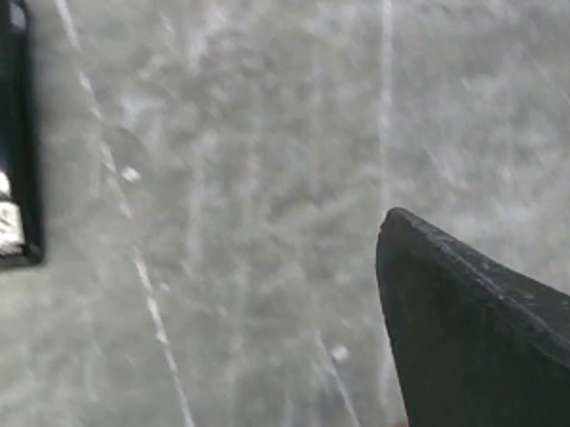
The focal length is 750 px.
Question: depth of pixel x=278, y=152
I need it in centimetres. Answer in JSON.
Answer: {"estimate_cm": 41}

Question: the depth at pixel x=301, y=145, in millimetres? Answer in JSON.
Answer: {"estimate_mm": 412}

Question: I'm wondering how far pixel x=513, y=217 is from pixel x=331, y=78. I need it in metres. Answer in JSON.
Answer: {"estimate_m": 0.13}

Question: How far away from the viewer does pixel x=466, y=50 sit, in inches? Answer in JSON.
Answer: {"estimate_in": 18}

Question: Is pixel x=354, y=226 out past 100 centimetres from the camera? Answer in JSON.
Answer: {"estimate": false}

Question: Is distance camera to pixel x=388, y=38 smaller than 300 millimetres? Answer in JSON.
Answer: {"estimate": false}

